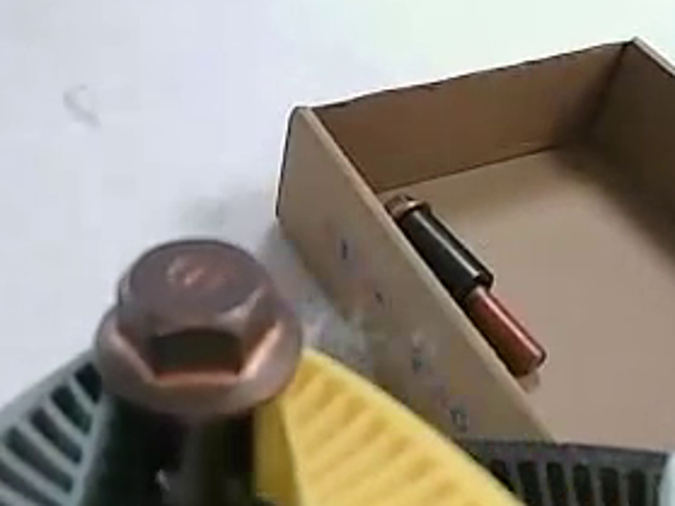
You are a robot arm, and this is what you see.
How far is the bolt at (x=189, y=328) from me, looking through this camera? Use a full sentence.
The picture puts the bolt at (x=189, y=328) at a depth of 105mm.
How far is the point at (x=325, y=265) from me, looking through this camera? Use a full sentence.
The picture puts the point at (x=325, y=265) at a depth of 387mm.
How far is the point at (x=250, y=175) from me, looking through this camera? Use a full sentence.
The picture puts the point at (x=250, y=175) at a depth of 432mm.
